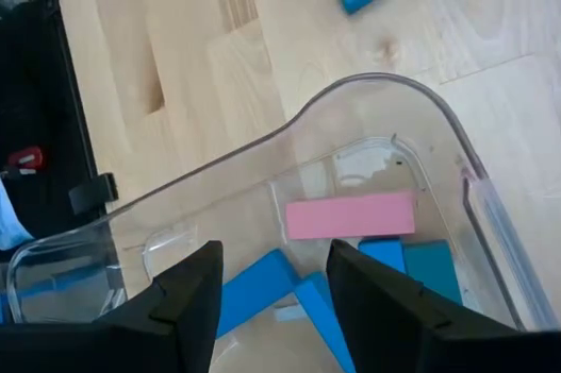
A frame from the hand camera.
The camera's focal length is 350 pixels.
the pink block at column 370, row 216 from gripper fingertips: 4.4 inches
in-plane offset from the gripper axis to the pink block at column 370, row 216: 2.4 inches right, then 1.1 inches down
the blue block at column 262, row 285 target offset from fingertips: 0.1 inches left, then 3.4 inches down, then 4.1 inches forward
